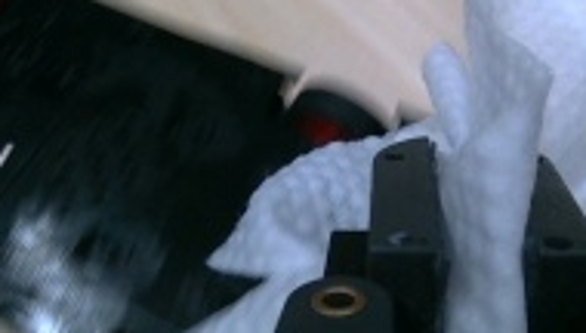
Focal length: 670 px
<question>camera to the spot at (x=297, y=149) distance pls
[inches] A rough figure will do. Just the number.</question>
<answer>5</answer>
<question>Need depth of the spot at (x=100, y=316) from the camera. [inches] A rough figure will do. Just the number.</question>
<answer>4</answer>
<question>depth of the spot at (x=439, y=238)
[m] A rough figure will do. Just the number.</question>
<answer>0.08</answer>
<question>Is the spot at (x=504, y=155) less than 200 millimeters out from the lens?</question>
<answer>Yes.</answer>
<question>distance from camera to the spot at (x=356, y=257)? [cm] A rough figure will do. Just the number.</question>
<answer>8</answer>
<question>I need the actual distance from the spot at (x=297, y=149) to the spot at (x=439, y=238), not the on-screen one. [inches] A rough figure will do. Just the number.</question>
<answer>2</answer>
